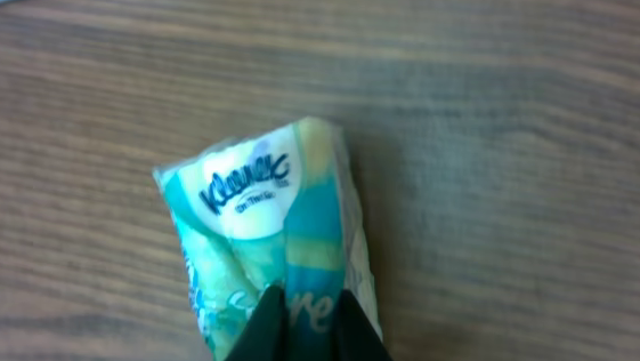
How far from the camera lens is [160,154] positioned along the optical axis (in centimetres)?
11.7

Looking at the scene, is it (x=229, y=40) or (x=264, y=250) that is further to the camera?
(x=229, y=40)

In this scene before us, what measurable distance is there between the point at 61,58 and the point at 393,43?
10.9 centimetres

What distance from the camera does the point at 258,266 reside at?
8.7cm

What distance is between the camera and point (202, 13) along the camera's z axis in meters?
0.118

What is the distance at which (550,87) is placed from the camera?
0.346 feet

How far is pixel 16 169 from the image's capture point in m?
0.123

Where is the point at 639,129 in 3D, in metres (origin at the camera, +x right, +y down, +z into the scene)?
(0.090, -0.014, 0.103)

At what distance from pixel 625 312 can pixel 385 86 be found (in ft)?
0.303

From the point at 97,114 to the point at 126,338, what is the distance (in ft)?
0.237

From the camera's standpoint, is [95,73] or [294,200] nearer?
[294,200]

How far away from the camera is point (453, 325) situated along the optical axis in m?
0.106

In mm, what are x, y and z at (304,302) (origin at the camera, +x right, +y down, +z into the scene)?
(-3, 25, 77)

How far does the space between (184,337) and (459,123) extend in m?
0.106

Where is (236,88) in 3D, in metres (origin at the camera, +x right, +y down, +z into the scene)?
(-0.026, -0.029, 0.116)

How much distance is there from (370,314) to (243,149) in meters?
0.056

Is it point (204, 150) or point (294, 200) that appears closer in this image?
point (294, 200)

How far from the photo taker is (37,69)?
12.3cm

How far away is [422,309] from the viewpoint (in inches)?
4.23

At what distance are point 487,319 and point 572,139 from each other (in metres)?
0.057

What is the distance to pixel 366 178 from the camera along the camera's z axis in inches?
4.34
